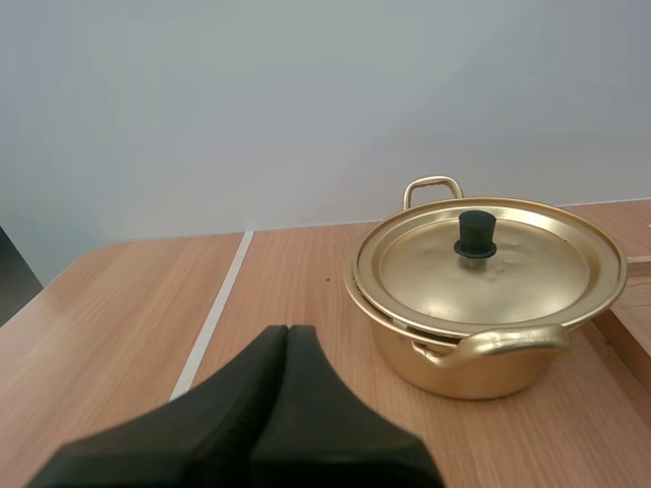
[request] Tell me how far it is between the black knob at (475, 232) and the pot at (478, 306).
[reply] About 5.3 centimetres, straight-line.
[request] Grasp planning: width of the black knob at (475, 232)?
[reply] That'd be about 2.1 centimetres.
[request] Work out how long the black knob at (475, 232) is.
[reply] About 3.3 centimetres, I think.
